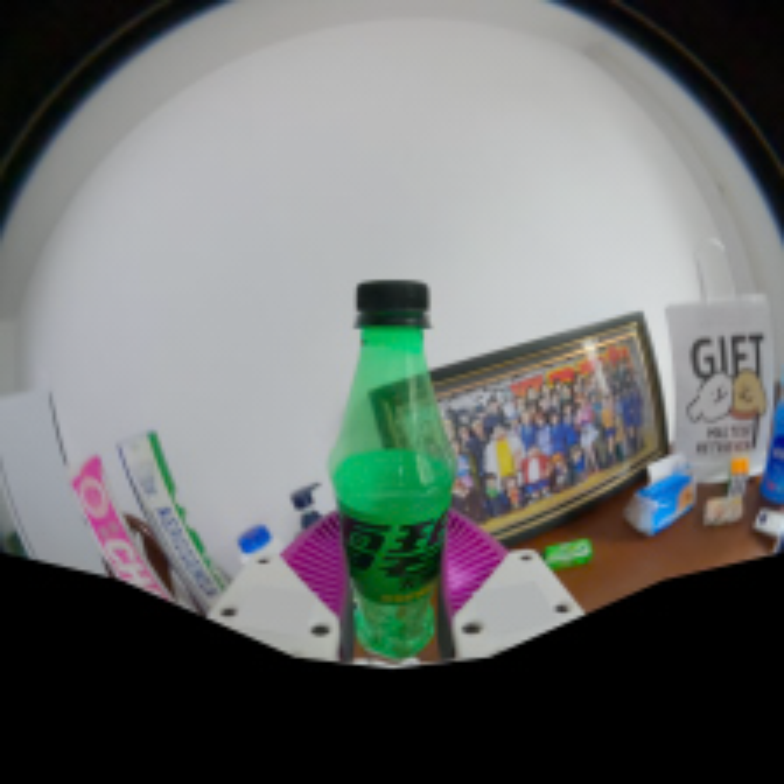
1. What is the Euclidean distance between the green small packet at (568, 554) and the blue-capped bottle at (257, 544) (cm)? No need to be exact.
48
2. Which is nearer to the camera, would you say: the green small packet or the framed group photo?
green small packet
